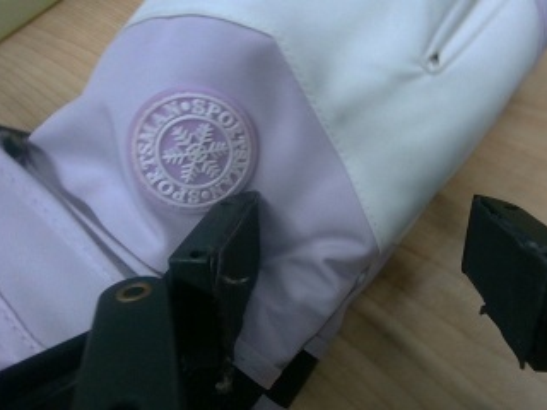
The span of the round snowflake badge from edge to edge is 2.9 centimeters.
